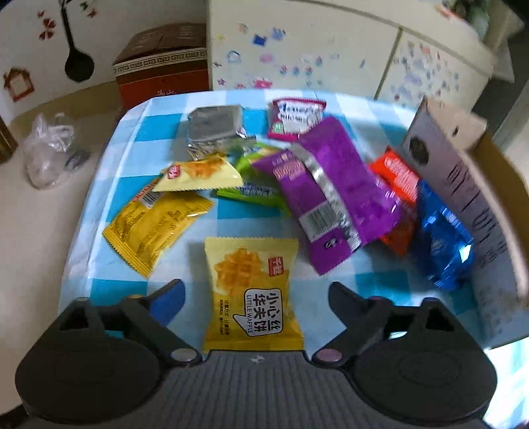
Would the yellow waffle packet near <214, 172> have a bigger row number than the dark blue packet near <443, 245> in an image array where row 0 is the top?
no

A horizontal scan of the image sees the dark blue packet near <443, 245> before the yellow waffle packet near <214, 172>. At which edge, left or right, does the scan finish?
left

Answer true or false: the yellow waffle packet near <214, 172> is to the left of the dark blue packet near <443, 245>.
true

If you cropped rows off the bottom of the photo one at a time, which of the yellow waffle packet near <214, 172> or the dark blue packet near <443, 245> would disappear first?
the dark blue packet

